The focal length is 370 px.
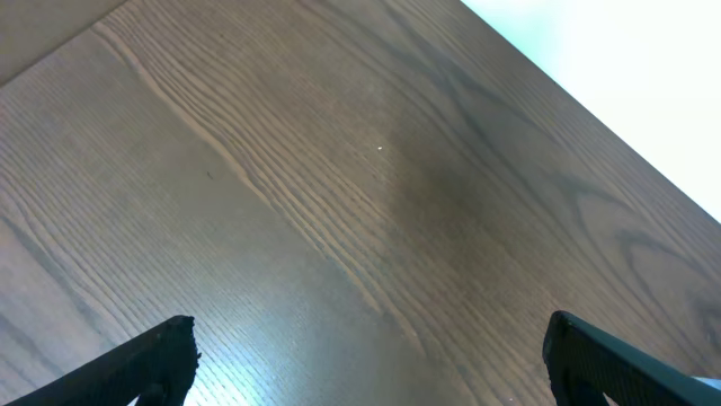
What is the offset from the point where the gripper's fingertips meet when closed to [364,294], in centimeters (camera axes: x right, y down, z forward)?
(0.3, 6.0, 28.3)

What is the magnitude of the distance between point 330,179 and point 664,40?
34.5cm

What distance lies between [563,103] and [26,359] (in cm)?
63.5

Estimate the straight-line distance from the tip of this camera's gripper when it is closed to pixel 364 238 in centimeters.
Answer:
29.7

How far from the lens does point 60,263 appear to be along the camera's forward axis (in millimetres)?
352

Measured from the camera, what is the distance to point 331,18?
451 mm

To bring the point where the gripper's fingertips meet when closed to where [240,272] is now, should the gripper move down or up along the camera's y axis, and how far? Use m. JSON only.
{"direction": "down", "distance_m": 0.036}

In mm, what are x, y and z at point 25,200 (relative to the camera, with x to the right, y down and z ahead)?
(-337, -4, 362)

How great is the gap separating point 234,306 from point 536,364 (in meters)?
0.318

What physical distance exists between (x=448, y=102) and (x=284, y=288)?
0.286m

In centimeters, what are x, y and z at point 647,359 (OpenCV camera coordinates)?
(5.3, 2.9, 6.7)

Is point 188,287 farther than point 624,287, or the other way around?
point 624,287

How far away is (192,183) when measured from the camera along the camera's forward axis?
0.385 m

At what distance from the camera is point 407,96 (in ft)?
1.435

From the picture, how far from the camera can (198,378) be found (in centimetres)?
34.3

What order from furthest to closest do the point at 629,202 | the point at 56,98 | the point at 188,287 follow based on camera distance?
the point at 629,202, the point at 56,98, the point at 188,287

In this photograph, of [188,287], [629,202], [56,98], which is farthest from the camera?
[629,202]

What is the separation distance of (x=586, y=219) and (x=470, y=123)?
0.176 m

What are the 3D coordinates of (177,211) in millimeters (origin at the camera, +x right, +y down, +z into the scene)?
(-191, 8, 376)

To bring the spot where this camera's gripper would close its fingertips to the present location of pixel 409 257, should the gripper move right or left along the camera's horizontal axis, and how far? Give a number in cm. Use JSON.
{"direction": "right", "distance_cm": 5.2}

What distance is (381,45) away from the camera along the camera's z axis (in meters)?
0.450

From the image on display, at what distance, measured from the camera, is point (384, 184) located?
409 millimetres

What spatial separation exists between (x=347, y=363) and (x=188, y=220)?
21.7 centimetres

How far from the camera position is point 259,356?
0.354 meters

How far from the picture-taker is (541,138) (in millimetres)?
444

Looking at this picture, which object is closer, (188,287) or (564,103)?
(188,287)
